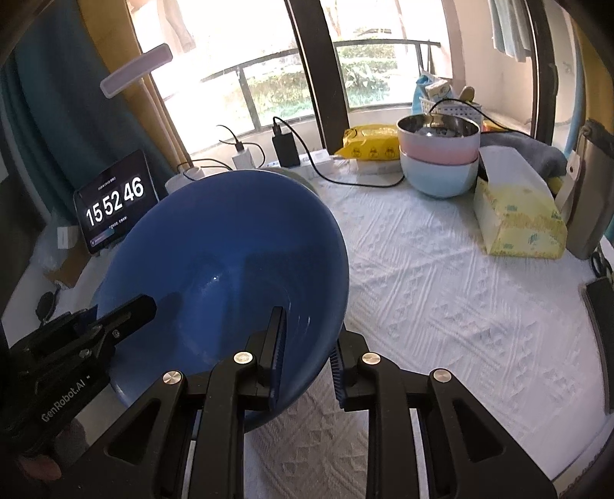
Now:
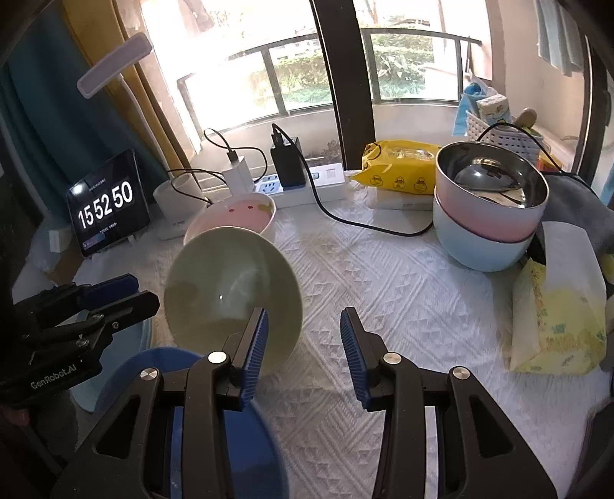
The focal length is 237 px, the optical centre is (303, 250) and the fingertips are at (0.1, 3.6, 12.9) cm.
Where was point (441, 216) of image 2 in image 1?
[407, 162]
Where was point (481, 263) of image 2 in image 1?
[443, 189]
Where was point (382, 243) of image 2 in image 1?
[367, 194]
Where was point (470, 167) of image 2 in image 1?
[422, 129]
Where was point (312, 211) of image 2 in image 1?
[309, 182]
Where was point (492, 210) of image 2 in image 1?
[438, 143]
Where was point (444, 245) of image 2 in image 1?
[414, 184]
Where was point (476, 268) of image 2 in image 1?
[441, 196]
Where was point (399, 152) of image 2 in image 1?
[371, 131]
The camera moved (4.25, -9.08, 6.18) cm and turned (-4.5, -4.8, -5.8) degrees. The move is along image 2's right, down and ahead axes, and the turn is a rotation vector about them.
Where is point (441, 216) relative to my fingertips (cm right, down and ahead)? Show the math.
Match in image 1: (407, 162)
Lens distortion: too large to triangulate
Depth ≈ 19.1 cm
Right of the camera ≈ 12.7 cm
Down from the camera ≈ -3.1 cm
Offset = (right, down, depth) − fingertips = (12.7, -3.1, 19.1) − (0.1, 3.6, 12.9) = (12.6, -6.7, 6.2) cm
Is that point where the fingertips would close? no
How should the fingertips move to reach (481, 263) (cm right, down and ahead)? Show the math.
Match in image 1: (443, 189)
Lens distortion: too large to triangulate
Depth ≈ 17.2 cm
Right of the camera ≈ 16.3 cm
Down from the camera ≈ 1.2 cm
Offset = (right, down, depth) − fingertips = (16.3, 1.2, 17.2) − (0.1, 3.6, 12.9) = (16.2, -2.4, 4.3) cm
Is that point where the fingertips would close? no
